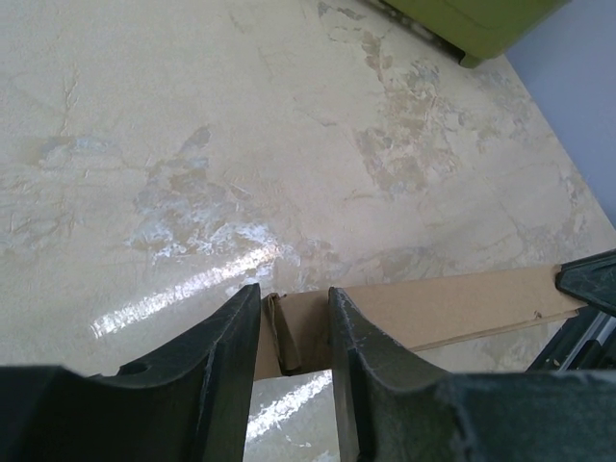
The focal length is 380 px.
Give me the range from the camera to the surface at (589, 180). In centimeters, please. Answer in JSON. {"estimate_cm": 60.4}
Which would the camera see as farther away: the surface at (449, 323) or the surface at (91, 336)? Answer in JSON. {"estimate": "surface at (91, 336)"}
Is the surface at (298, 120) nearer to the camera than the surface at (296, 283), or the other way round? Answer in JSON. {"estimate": "surface at (296, 283)"}
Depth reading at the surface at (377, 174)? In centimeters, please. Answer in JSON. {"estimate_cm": 37.6}
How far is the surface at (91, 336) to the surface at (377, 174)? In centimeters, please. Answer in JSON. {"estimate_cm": 27.7}
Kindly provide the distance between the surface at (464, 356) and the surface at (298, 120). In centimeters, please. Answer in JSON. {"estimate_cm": 27.0}
